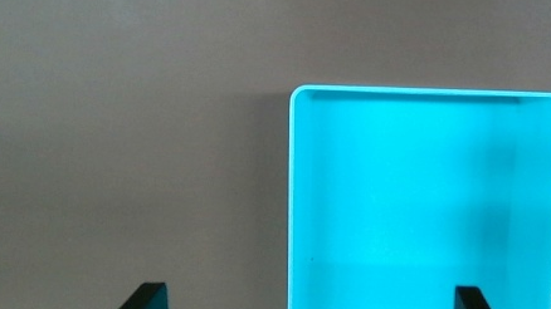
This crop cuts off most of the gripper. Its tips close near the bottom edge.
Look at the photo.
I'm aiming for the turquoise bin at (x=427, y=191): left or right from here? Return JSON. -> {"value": "right"}
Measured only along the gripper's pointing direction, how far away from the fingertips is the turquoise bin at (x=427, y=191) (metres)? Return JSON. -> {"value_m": 0.356}
